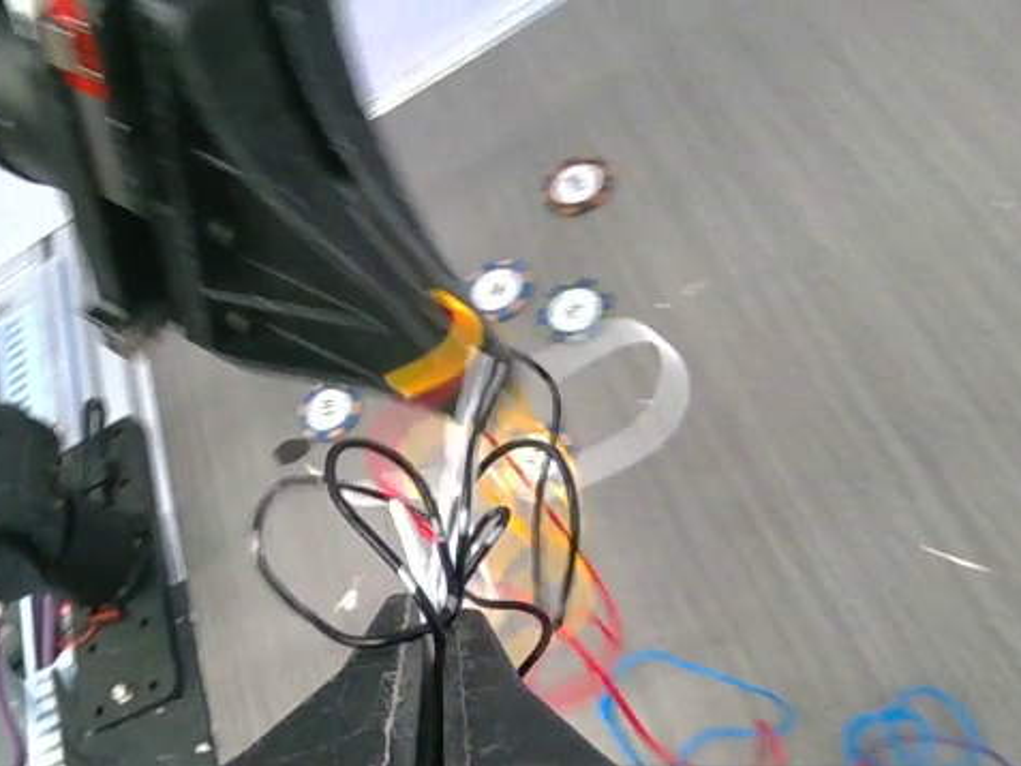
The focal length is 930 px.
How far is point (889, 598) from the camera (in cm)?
39.4
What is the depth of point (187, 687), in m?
0.53
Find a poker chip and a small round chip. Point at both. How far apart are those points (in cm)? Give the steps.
Poker chip: at (576, 191), depth ~ 53.4 cm
Small round chip: at (576, 304), depth ~ 50.7 cm
Offset in the image plane ~ 7.2 cm
Depth offset = 53.4 - 50.7 = 2.7 cm
Straight-line distance = sqrt(offset in the image plane**2 + depth offset**2) = sqrt(7.2**2 + 2.7**2) = 7.7 cm
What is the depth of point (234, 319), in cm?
24.9
